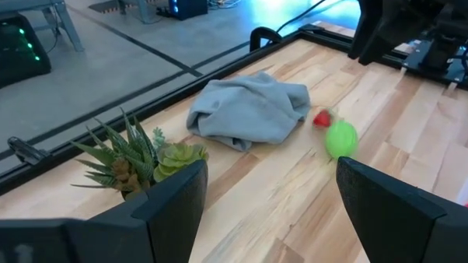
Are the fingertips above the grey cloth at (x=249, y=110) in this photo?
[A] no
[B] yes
A

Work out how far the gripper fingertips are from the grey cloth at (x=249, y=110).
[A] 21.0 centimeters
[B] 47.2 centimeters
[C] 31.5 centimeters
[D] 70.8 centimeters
C

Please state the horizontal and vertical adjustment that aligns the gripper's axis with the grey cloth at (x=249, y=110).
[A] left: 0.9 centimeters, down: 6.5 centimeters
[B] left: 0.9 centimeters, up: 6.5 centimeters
A

